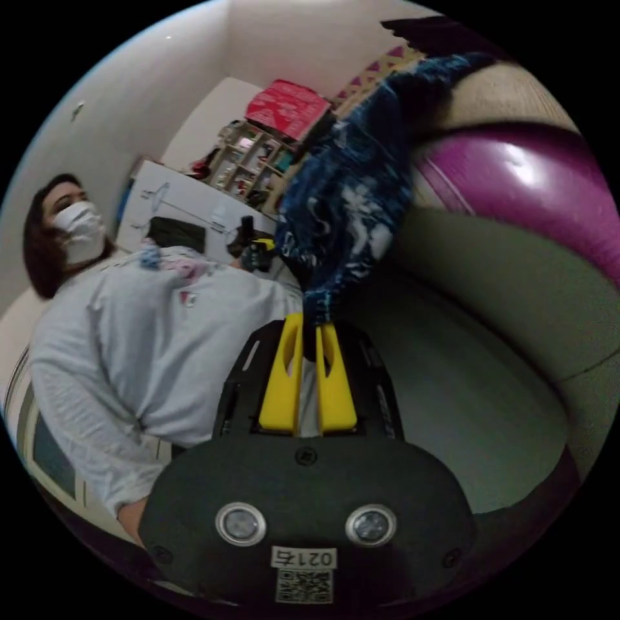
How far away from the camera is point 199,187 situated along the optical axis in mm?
1787

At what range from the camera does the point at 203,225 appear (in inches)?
82.25

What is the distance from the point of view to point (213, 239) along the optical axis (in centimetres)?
225.1

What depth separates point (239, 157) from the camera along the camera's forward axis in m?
2.072

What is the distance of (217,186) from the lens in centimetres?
219.9

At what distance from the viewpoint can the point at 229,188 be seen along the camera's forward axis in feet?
7.662

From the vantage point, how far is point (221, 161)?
206.3 centimetres

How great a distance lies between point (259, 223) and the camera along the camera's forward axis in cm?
230.8

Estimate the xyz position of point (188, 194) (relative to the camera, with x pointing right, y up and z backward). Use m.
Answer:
(-1.630, 1.588, -1.784)

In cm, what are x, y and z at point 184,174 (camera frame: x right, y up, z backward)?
(-166.3, 183.2, -161.7)

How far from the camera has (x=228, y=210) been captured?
210.3cm

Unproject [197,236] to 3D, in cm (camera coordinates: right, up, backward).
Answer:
(-156.3, 107.5, -210.7)
